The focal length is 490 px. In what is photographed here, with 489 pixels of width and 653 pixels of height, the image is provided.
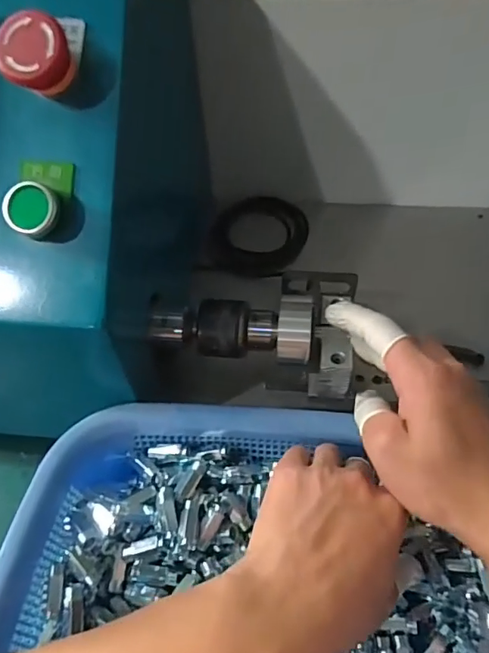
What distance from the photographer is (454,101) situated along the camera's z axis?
457mm

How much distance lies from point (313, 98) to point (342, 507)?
0.374 metres

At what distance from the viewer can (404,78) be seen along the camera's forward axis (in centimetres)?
44.8

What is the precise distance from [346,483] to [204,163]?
36.2 centimetres

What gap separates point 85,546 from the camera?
0.948 ft

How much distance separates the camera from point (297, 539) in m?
0.235

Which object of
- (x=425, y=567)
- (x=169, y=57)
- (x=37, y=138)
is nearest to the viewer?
(x=37, y=138)

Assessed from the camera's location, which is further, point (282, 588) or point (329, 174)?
point (329, 174)

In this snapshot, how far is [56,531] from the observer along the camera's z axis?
295 millimetres

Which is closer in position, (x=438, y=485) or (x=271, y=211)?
(x=438, y=485)

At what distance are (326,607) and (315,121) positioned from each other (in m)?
0.414

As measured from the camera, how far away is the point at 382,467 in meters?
0.241

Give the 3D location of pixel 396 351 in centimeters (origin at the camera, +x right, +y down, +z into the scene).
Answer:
(8.1, 1.3, 26.0)

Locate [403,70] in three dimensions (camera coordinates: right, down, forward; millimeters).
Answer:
(145, -234, 444)

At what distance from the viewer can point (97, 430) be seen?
0.317 m

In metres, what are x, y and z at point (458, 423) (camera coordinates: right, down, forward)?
(0.104, 0.047, 0.236)

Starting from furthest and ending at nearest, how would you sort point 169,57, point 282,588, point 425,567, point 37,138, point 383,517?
point 169,57 > point 425,567 > point 37,138 > point 383,517 > point 282,588

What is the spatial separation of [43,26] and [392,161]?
0.352m

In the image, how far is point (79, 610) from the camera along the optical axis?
0.275 metres

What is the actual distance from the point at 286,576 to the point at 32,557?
0.152m

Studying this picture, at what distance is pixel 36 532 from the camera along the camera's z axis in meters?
0.283

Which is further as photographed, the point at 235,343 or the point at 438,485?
the point at 235,343
